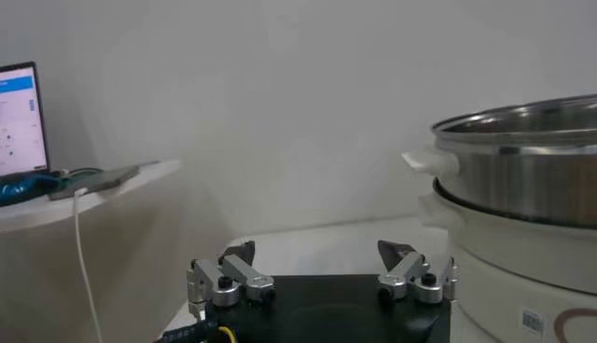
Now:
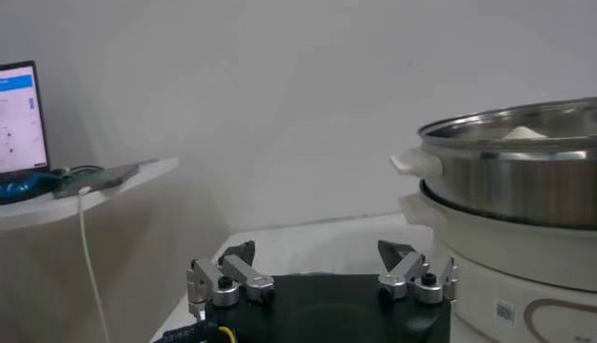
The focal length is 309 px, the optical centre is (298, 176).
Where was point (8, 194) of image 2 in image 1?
[3, 196]
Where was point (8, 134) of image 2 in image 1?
[8, 137]
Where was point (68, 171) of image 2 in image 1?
[67, 174]
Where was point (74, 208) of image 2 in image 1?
[69, 210]
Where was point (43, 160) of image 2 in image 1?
[43, 163]
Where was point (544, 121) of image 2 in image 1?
[564, 117]
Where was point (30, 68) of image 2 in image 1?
[30, 69]
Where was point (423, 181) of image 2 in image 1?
[436, 180]
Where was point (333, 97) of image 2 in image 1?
[338, 95]
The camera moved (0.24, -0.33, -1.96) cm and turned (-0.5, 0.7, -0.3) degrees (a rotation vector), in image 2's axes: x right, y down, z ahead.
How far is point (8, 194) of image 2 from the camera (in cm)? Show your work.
Same point in image 1: (3, 196)
Lens distortion: small
With the camera's turn undone = (3, 196) rotated by (0.5, -0.7, 0.3) degrees = (-4, 192)
Shift in x = -4 - 8 = -12 px
Pixels from centre = -4 - 298 = -302 px
Depth = (focal length * move right - pixels from centre * move ahead) / shift = (309 * 0.24 - (-302) * (-1.96)) / (-12) = (74.16 - 591.92) / (-12) = -517.76 / (-12) = 43.1 cm
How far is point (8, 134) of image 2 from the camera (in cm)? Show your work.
Same point in image 1: (8, 137)
Lens distortion: small
With the camera's turn undone = (8, 137) rotated by (0.5, -0.7, 0.3) degrees = (1, 132)
Shift in x = 1 - 8 = -7 px, too small to triangulate
Depth ~ 66.9 cm
